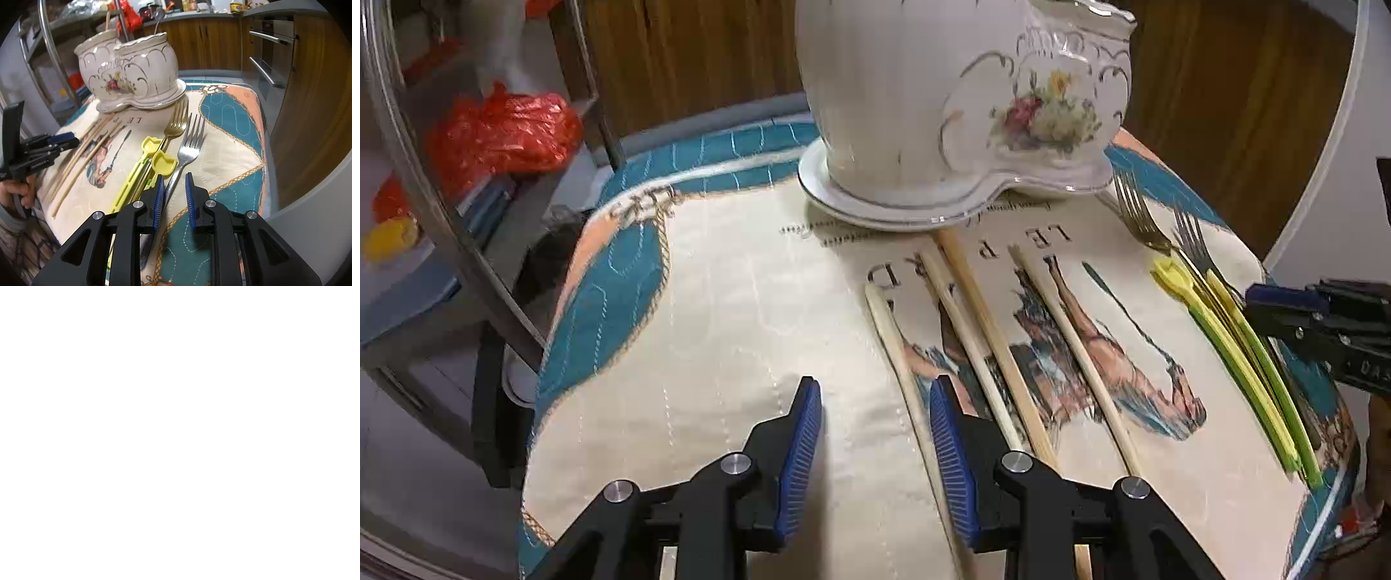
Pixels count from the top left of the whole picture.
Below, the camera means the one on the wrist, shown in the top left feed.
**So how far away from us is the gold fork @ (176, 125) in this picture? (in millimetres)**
~183 mm

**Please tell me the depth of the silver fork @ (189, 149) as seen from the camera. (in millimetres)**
~151 mm

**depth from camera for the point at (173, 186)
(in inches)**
~4.9 in

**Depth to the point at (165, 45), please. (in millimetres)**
~146 mm

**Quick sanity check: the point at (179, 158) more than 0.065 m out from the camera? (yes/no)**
yes

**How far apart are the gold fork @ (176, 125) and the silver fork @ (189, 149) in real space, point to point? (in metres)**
~0.048 m

